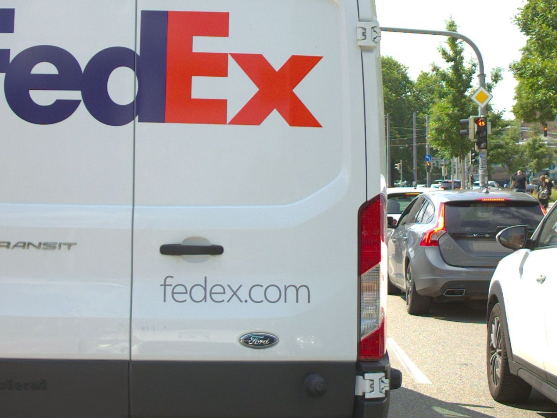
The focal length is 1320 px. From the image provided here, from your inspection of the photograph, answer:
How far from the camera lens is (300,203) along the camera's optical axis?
4972 millimetres

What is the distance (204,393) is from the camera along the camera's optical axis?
4.84 m

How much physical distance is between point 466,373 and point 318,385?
614 cm

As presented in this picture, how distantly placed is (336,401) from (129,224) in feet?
3.31

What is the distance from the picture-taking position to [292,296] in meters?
4.91

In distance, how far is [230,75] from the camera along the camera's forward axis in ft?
16.3

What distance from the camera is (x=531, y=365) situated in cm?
851

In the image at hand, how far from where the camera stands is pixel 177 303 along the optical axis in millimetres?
4859

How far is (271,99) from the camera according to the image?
4.99m

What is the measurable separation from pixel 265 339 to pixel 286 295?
0.18m

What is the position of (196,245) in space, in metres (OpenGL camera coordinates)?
(-0.30, -0.13, -4.86)

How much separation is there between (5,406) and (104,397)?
0.37 metres

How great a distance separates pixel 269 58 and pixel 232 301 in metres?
0.92

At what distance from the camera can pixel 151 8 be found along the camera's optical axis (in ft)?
16.2

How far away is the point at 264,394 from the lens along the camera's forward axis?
487cm

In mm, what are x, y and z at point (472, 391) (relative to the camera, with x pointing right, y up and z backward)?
(1468, -1368, -10012)

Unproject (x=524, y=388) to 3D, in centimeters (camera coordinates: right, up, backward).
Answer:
(168, -122, -907)

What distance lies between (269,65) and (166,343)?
3.63 feet
